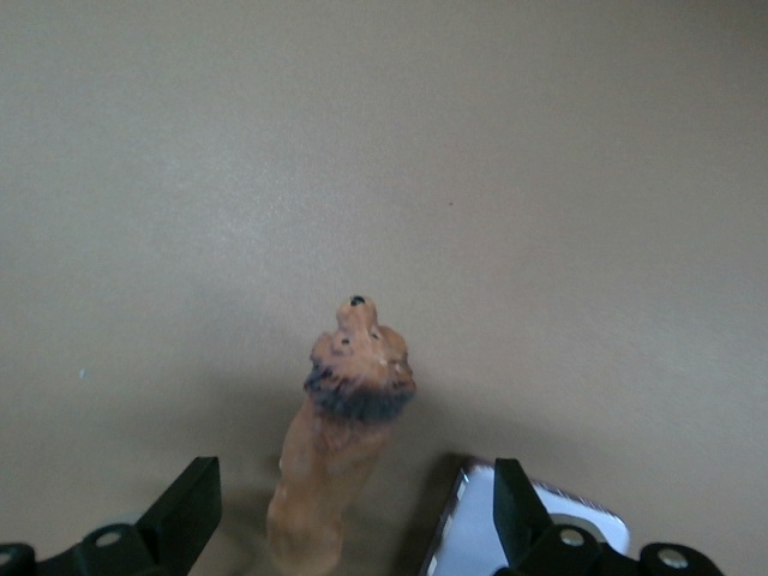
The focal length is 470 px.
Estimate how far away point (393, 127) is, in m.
0.199
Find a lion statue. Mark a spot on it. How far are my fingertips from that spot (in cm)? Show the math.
Where the fingertips would meet: at (358, 469), depth ≈ 16.4 cm
Lion statue: at (342, 420), depth ≈ 13.5 cm
Forward = object depth − fingertip depth = 13.5 − 16.4 = -2.9 cm
Right of the fingertips ≈ -0.3 cm
Down from the fingertips ≈ -2.5 cm
Distance = √(forward² + right² + down²) = √((-2.9)² + (-0.3)² + (-2.5)²) = 3.8 cm
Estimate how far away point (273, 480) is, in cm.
18.8
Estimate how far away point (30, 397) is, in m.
0.179
